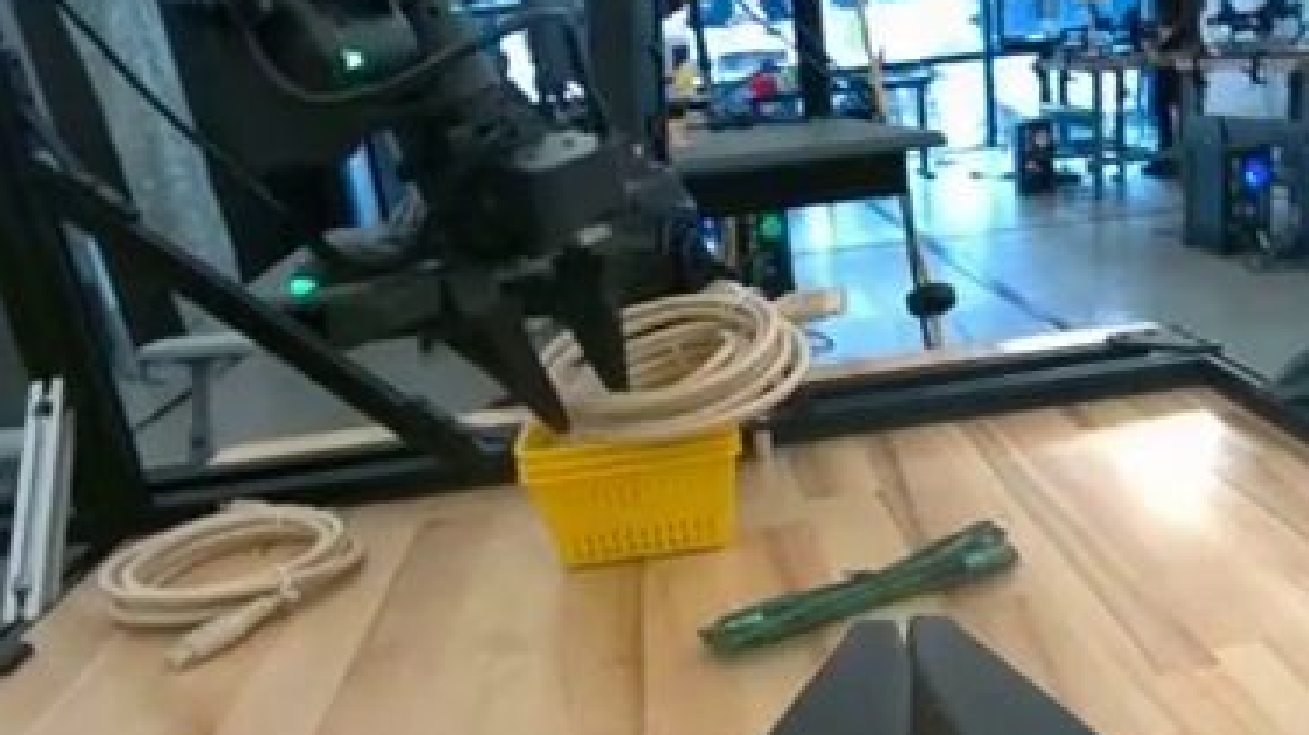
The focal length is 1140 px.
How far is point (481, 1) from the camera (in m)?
0.513
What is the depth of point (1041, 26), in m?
5.062
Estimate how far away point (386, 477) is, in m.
0.741
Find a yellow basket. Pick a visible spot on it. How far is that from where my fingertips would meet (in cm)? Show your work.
Where the fingertips would meet: pixel (908, 668), depth ≈ 10.9 cm
Yellow basket: pixel (635, 498), depth ≈ 58.8 cm
Ahead = object depth − fingertip depth = 58.8 − 10.9 = 47.9 cm
Right of the fingertips ≈ -9.4 cm
Down from the fingertips ≈ -0.6 cm
Distance = √(ahead² + right² + down²) = √(47.9² + (-9.4)² + (-0.6)²) = 48.8 cm
